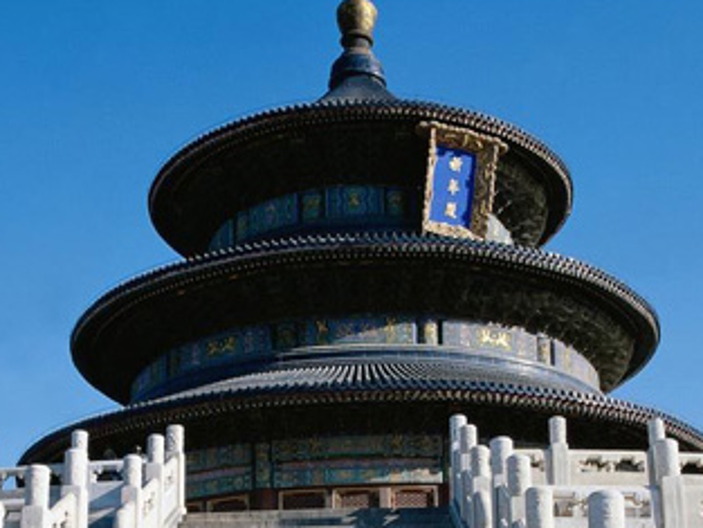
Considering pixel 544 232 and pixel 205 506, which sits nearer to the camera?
pixel 205 506

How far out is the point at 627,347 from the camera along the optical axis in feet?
109

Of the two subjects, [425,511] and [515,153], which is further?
[515,153]

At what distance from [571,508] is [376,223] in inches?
645

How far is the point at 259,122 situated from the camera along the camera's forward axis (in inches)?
1254

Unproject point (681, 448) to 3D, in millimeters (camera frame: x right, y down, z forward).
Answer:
(5991, 3342, 29895)

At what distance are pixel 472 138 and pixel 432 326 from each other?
4349mm

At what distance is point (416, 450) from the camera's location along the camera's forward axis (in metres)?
27.2

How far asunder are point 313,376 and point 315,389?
4.83ft

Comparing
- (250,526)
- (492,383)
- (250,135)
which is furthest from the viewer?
(250,135)

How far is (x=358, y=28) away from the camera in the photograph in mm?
37497

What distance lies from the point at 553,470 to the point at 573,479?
0.57 m

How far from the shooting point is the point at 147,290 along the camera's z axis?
29.8 m

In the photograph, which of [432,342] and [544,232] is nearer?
[432,342]

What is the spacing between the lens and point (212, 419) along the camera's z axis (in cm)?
2756

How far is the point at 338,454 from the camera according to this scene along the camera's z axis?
1074 inches

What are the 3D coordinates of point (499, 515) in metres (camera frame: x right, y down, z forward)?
(1.46, 2.47, 16.16)

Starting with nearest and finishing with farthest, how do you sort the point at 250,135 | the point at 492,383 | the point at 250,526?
the point at 250,526 → the point at 492,383 → the point at 250,135

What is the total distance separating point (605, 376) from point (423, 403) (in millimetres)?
8893

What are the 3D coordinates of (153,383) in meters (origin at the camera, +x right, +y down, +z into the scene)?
(-3.82, 2.30, 31.68)

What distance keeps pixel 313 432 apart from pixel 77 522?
1066cm

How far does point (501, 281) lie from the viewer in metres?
29.8

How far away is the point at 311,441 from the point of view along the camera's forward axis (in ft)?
90.1
